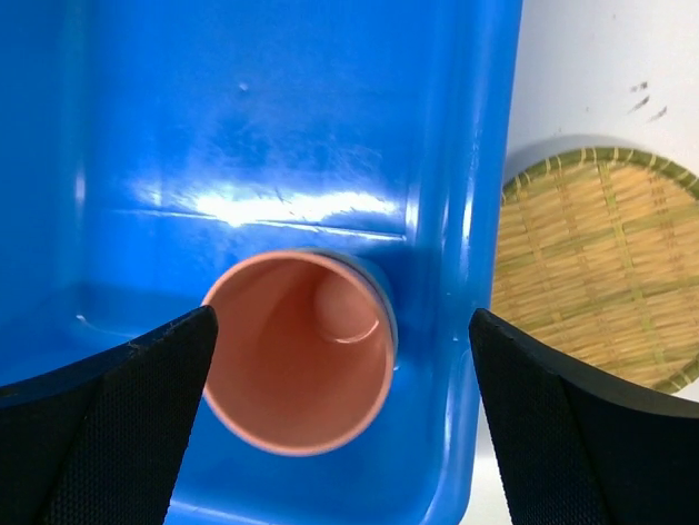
Please tell me the depth of the spot at pixel (28, 81) as seen from the camera. Answer: approximately 33.5 centimeters
Which is further off, the cup at pixel (299, 369) or the spot at pixel (518, 26)? Answer: the cup at pixel (299, 369)
What distance separates the spot at pixel (28, 81) from the cup at pixel (299, 369)? Answer: approximately 30.7 centimeters
Say which is more distant from the camera: the spot at pixel (52, 469) or the spot at pixel (325, 308). Answer: the spot at pixel (325, 308)
Please tell me the depth of the spot at pixel (427, 338) as seen from the camera. Answer: approximately 32.0 centimeters
